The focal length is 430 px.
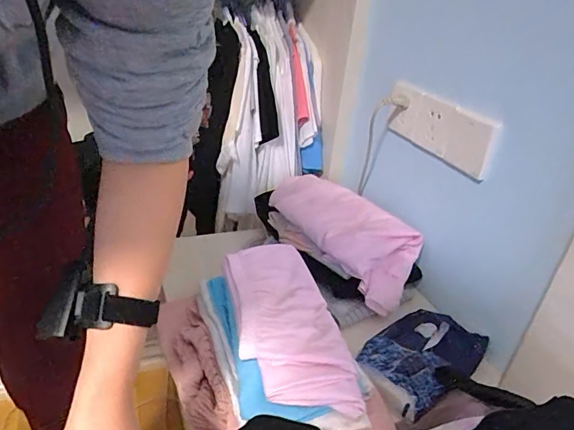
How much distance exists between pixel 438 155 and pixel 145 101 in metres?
0.514

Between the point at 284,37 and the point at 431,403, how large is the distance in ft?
2.522

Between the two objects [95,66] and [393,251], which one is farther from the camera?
[393,251]

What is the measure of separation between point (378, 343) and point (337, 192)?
0.307 metres

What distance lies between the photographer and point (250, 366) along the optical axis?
0.521 meters

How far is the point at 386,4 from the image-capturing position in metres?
0.773

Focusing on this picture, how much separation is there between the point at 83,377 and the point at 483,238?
56.2cm

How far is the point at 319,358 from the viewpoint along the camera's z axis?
1.749ft

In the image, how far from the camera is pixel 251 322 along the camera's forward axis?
22.07 inches

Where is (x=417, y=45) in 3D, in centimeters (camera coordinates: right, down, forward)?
(21.6, -28.0, 71.9)

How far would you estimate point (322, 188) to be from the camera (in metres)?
0.858

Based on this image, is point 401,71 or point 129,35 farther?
point 401,71

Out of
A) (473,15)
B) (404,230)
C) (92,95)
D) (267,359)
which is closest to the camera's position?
(92,95)

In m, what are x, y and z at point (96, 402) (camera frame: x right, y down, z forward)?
(-0.143, 0.140, 0.325)

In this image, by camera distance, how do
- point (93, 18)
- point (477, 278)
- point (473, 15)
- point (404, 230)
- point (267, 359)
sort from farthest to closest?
point (404, 230), point (477, 278), point (473, 15), point (267, 359), point (93, 18)

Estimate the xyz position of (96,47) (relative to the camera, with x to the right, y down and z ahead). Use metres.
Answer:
(-0.120, -0.106, 0.274)

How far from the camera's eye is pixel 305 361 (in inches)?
20.71

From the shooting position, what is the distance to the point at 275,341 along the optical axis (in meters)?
0.541

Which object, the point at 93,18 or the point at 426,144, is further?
the point at 426,144

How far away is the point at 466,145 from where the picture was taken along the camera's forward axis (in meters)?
0.631

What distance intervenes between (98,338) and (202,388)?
0.792 ft

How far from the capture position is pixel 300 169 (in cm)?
101.5
